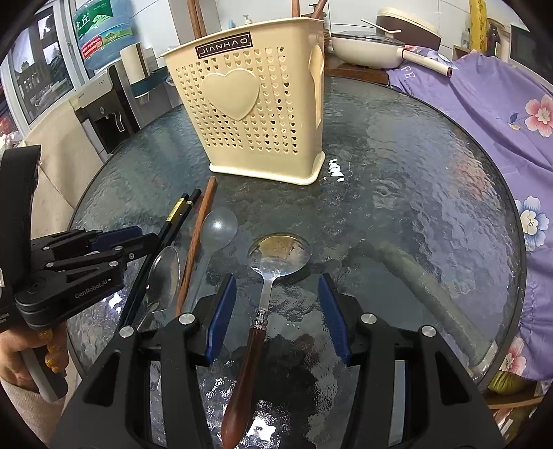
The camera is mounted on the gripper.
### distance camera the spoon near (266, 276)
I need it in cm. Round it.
Approximately 15 centimetres

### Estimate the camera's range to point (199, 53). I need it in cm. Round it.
Approximately 13 centimetres

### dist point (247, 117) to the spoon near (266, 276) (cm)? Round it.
Approximately 14 centimetres

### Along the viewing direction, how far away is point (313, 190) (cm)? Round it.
Approximately 21 centimetres

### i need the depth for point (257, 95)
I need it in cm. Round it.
Approximately 15 centimetres

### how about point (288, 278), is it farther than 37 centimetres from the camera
No

